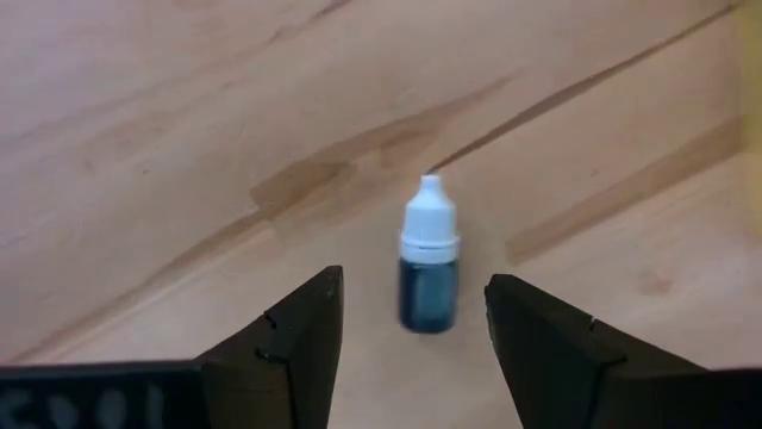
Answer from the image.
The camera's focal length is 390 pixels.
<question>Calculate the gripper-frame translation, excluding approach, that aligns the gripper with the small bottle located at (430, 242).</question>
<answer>Right 3 millimeters and up 10 millimeters.</answer>
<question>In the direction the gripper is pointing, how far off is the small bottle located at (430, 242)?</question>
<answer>8 millimeters.</answer>
